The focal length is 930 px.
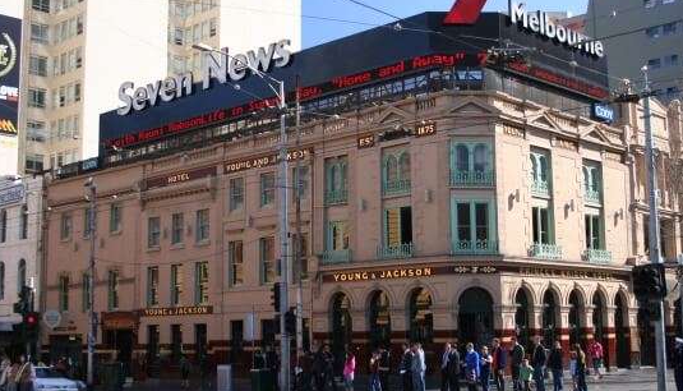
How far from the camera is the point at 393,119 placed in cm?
3771

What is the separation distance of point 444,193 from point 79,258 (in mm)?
23850

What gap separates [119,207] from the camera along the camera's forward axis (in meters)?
50.1

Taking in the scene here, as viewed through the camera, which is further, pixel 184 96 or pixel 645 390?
pixel 184 96

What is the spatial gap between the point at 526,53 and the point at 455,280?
10576 mm

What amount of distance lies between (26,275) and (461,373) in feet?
106

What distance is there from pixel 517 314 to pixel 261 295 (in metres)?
11.8

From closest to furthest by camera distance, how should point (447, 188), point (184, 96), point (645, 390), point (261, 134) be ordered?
point (645, 390)
point (447, 188)
point (261, 134)
point (184, 96)

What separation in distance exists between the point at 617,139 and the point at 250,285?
723 inches

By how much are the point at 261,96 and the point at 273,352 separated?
553 inches

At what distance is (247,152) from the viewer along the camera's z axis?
43174mm

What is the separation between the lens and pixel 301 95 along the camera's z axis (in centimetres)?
4358

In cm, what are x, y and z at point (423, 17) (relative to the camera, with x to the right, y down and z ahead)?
(340, -740, 3861)

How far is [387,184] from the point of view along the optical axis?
38.1 m

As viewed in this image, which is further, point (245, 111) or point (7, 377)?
point (245, 111)

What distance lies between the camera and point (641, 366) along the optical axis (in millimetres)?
43118

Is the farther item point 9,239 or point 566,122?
point 9,239

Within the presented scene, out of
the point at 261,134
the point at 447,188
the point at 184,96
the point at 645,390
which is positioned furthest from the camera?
the point at 184,96

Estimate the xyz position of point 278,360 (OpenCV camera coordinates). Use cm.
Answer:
(-245, 648, 3658)

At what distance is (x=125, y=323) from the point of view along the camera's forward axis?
1901 inches

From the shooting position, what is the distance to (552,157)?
39219 millimetres

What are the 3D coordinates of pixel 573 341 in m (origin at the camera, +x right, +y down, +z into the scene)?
(9.85, 6.20, 39.09)

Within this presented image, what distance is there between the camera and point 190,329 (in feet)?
148
